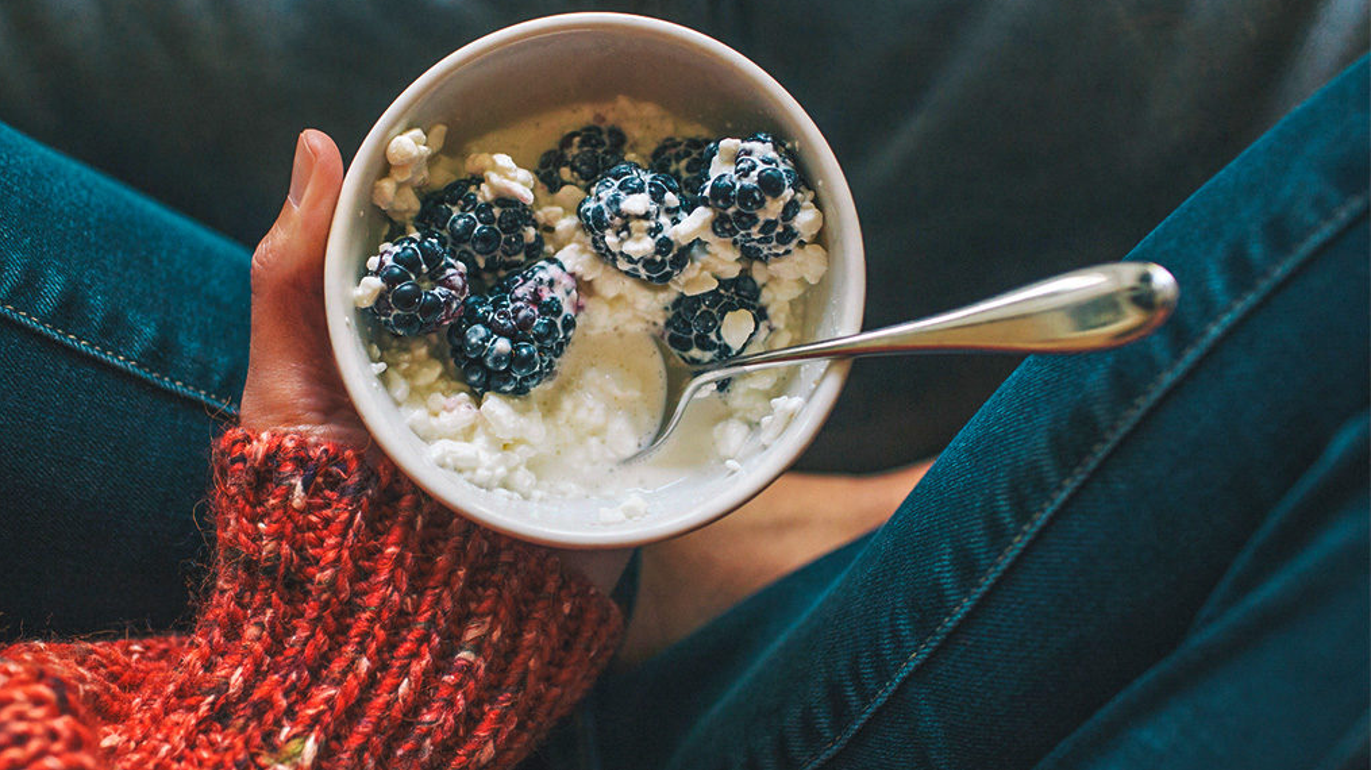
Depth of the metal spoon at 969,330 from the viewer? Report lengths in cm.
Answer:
22.0 centimetres from the camera.
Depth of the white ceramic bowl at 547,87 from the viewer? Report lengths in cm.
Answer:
26.1 centimetres from the camera.
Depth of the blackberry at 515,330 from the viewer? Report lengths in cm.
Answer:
24.7 centimetres from the camera.
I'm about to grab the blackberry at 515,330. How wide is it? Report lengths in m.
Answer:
Approximately 0.025 metres.
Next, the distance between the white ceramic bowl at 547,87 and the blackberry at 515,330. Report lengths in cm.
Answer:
Roughly 6.2 centimetres in a straight line.
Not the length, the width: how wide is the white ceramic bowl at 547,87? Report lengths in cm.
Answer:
I'd put it at 12.2 centimetres.
